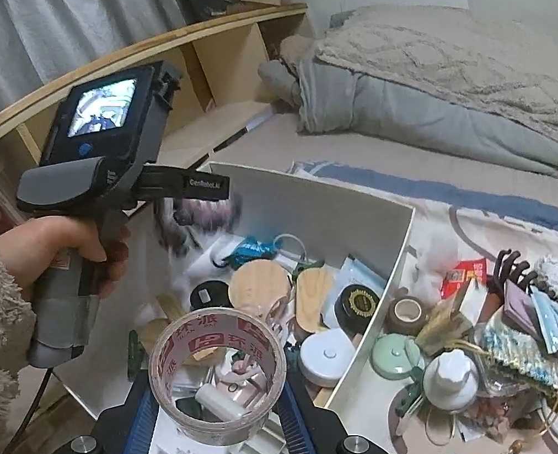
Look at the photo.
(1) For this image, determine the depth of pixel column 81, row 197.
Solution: 6.6 inches
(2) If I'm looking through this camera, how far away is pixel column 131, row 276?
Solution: 13.4 inches
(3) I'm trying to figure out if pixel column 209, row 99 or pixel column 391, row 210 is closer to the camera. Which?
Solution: pixel column 391, row 210
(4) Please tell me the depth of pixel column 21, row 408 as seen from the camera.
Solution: 10.2 inches
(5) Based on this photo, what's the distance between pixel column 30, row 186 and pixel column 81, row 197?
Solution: 2.1 inches
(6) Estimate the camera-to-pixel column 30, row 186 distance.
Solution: 7.0 inches
